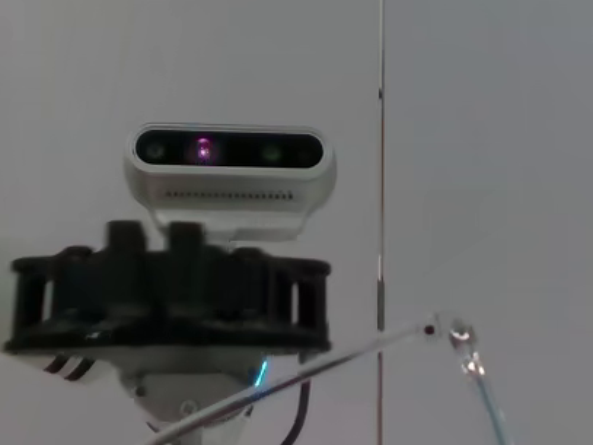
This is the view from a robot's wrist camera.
Distance between the surface at <499, 158> and the surface at <442, 365> please
Tell me briefly.
Answer: Roughly 194 mm in a straight line.
Estimate how far from the lens the surface at <408, 113> is. Tell me briefly.
Answer: 758 mm or so.
From where this photo was taken, how far away is the surface at <335, 145>? Tell me briefly.
Answer: The camera is 762 mm from the surface at <335, 145>.
Need depth of the surface at <499, 158> from the camera. Tell me briefly.
Answer: Approximately 763 mm.
Estimate the distance from the camera to the surface at <580, 149>. Tell me briefly.
Answer: I'd say 758 mm.
